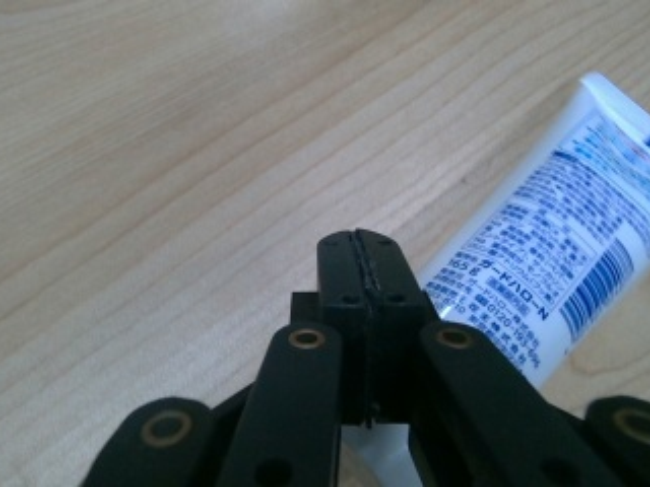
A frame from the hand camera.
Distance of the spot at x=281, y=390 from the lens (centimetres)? approximately 6 centimetres
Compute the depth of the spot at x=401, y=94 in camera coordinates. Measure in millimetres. approximately 166 millimetres
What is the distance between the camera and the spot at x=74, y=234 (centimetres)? approximately 14 centimetres
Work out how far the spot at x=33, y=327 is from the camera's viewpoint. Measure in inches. approximately 5 inches
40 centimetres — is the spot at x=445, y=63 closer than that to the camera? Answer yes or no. yes
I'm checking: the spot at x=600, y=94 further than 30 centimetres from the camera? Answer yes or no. no
